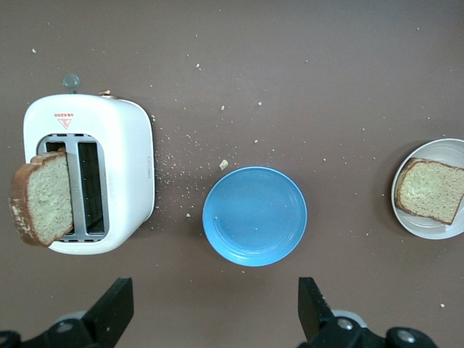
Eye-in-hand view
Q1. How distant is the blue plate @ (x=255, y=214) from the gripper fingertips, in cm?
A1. Roughly 38.8 cm.

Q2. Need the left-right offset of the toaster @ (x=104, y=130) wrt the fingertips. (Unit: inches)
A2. Left by 6.2 in.

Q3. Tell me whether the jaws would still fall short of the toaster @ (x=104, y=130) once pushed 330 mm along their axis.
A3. No.

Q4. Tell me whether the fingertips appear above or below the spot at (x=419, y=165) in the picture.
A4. Below.

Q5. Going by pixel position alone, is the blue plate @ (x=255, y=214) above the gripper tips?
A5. Yes.

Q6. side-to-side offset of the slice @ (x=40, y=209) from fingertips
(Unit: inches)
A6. Left by 8.4 in.

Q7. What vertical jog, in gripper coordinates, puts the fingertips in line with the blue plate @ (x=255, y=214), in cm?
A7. Down by 4.4 cm.

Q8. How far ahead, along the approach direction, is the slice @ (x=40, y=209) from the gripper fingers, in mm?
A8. Roughly 158 mm.

